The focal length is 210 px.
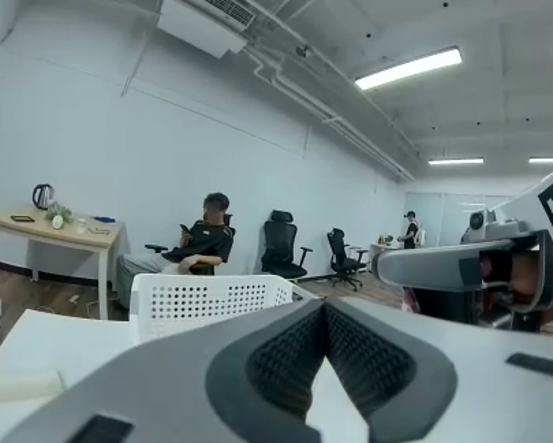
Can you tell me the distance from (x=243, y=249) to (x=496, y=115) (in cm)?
534.4

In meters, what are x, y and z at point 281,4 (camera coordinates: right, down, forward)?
(-0.076, -2.204, 1.483)

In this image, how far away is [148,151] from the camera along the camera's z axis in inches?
84.06

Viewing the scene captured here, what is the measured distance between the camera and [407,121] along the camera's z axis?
3.737m

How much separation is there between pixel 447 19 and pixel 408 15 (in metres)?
0.489

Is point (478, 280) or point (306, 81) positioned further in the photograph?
point (306, 81)

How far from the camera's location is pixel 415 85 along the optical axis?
8.391ft

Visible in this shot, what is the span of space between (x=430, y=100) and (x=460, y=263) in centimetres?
445.4

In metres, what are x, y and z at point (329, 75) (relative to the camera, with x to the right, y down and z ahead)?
(0.760, -2.311, 2.715)

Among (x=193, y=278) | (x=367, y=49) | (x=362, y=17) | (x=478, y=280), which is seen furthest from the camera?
(x=367, y=49)

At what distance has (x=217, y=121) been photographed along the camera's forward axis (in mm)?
2490

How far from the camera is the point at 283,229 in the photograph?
304.5 centimetres

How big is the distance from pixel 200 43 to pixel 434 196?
238.32 inches

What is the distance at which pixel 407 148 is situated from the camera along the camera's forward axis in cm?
453.7

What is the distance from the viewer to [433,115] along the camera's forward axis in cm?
319.3

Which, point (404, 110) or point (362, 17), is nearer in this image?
point (362, 17)

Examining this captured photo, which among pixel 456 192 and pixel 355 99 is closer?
pixel 355 99

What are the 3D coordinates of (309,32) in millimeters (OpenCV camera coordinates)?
(324, -2610, 2155)

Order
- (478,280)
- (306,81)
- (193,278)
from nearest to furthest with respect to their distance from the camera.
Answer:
(478,280), (193,278), (306,81)

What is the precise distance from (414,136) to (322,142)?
2751 millimetres

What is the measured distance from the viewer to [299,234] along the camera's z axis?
3470 millimetres

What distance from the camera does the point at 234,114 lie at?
8.481 ft

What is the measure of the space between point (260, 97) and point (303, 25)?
1203mm
